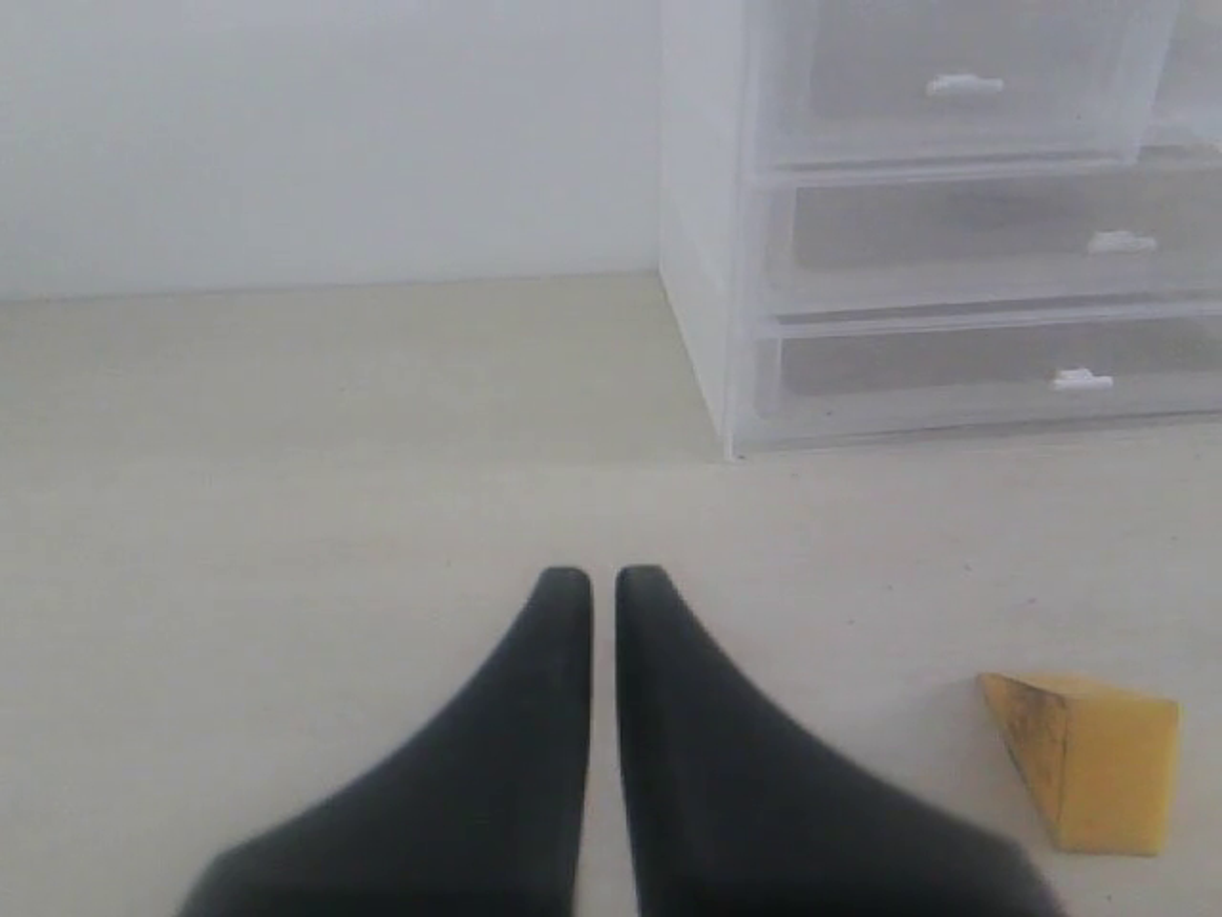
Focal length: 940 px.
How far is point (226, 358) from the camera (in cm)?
59.7
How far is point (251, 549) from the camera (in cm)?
43.7
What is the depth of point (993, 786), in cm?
32.1
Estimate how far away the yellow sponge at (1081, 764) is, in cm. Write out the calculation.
Physical size: about 5.1 cm
Edges: (1012, 760), (1177, 770)
Size in pixels = sqrt((1177 - 1012)^2 + (770 - 760)^2) = 165 px
Distance from the camera = focal length * physical size / size in pixels = 940 * 5.1 / 165 = 29.1 cm
